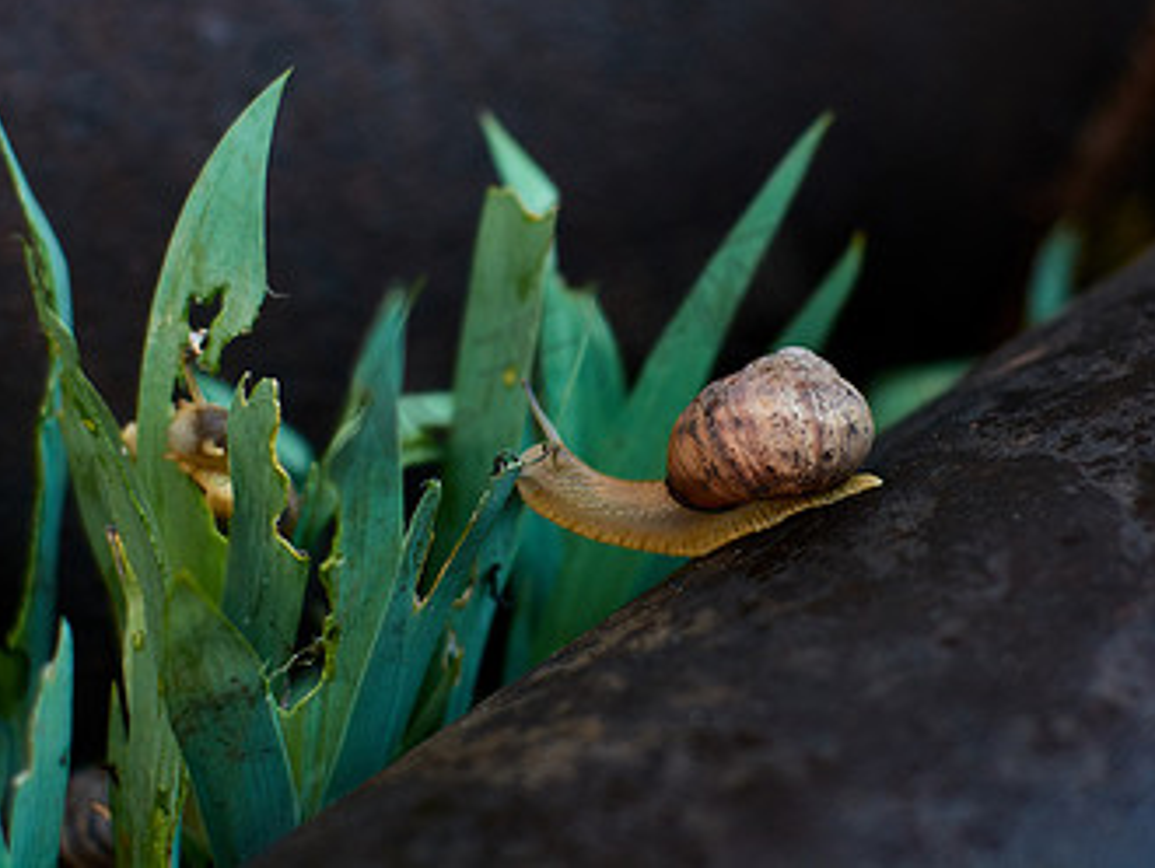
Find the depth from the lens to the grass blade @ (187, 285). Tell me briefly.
That's 14.9 inches.
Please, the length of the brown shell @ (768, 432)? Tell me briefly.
About 1.2 inches, I think.
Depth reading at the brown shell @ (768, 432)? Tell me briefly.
14.6 inches, roughly.
